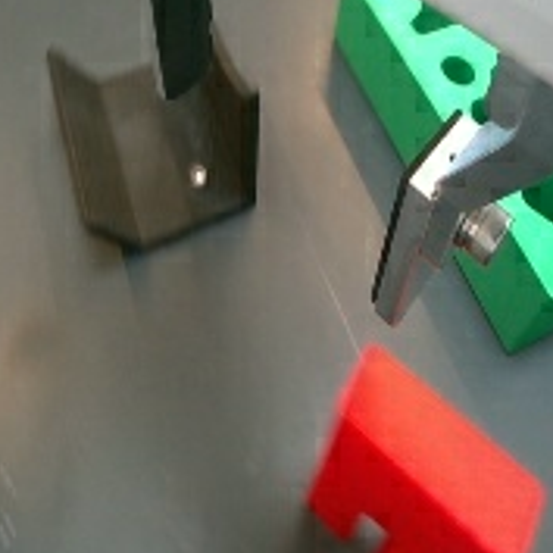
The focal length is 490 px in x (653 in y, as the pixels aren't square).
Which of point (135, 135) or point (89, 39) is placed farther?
point (89, 39)

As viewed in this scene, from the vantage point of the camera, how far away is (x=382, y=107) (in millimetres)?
353

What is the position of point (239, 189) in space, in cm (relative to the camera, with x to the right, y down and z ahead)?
(-2.5, -4.3, 31.9)

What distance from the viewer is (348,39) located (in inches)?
14.81

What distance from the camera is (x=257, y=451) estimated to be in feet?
0.851

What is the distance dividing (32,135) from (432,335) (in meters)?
0.288

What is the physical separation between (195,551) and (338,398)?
0.317ft

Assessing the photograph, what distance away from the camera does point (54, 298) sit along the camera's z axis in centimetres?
28.7

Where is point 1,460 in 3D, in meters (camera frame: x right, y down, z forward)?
(-0.143, 0.072, 0.248)

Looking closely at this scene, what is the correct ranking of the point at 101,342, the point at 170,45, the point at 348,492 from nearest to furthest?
the point at 170,45 < the point at 348,492 < the point at 101,342

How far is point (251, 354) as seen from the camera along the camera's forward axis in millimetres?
281

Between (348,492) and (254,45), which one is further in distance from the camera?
(254,45)

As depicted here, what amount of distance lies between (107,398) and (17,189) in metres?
0.135

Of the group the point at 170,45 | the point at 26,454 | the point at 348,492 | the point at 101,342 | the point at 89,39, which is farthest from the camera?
the point at 89,39

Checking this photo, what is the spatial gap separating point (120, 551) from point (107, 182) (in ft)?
0.527

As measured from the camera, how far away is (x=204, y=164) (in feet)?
1.074

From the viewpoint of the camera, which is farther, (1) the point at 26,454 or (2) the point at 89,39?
(2) the point at 89,39

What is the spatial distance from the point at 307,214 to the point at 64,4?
0.254 meters

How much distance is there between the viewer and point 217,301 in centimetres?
29.3

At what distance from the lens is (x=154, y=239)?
0.301 m

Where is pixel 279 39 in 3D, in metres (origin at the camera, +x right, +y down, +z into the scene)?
(0.002, -0.145, 0.394)

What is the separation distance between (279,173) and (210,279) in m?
0.079

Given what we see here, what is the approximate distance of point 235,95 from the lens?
0.276m
